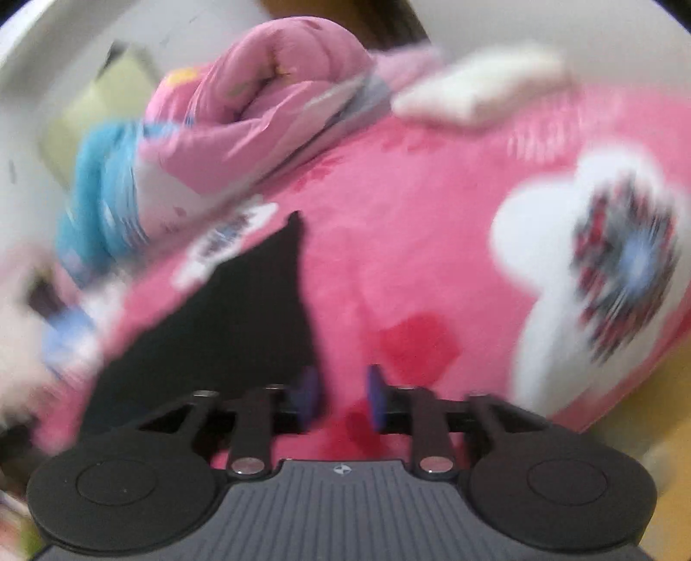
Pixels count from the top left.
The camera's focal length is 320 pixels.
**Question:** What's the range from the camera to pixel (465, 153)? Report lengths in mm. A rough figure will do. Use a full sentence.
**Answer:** Relative to the camera, pixel (465, 153) sits at a depth of 312 millimetres.

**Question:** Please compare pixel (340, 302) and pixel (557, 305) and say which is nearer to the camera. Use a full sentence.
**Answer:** The nearer to the camera, of pixel (340, 302) and pixel (557, 305), is pixel (557, 305).

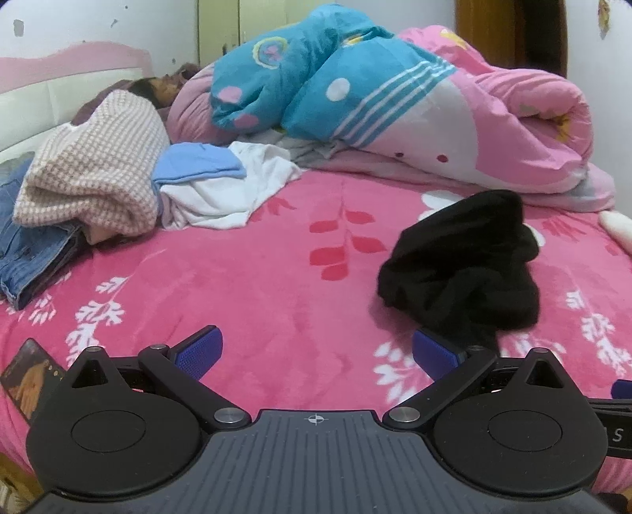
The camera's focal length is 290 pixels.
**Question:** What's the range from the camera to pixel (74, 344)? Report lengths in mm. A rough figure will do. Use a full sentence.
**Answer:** Relative to the camera, pixel (74, 344) sits at a depth of 213 millimetres.

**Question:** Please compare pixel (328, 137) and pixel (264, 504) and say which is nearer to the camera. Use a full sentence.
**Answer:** The nearer to the camera, of pixel (328, 137) and pixel (264, 504), is pixel (264, 504).

